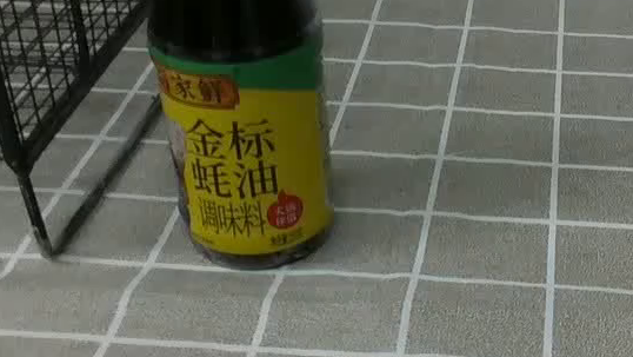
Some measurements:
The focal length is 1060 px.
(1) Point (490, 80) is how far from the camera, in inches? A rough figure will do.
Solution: 20 inches.
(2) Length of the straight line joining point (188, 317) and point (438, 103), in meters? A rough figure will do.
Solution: 0.17 meters.
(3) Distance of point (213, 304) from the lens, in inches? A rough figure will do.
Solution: 15 inches.
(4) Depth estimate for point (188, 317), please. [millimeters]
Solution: 375 millimeters.
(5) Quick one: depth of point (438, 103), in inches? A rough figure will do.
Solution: 19 inches.
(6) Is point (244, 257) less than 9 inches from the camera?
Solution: No.
